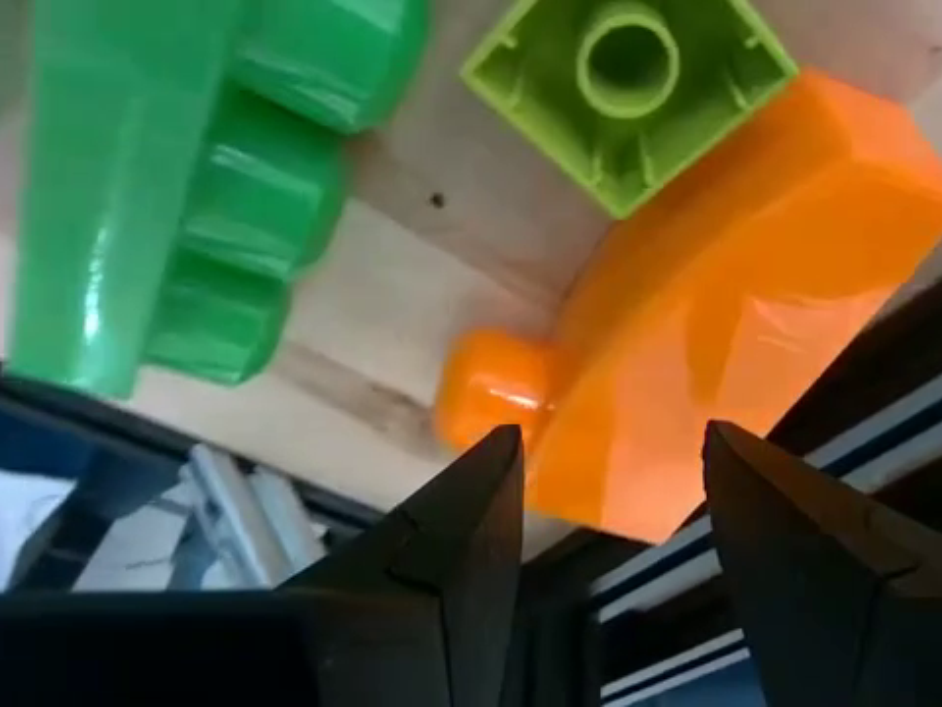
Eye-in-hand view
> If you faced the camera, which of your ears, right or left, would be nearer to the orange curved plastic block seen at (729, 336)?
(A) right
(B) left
(B) left
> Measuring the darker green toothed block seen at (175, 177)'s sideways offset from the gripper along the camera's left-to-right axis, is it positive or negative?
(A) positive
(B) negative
(B) negative
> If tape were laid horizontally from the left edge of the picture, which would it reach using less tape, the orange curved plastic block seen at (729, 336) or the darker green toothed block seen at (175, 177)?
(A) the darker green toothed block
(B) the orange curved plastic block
(A) the darker green toothed block
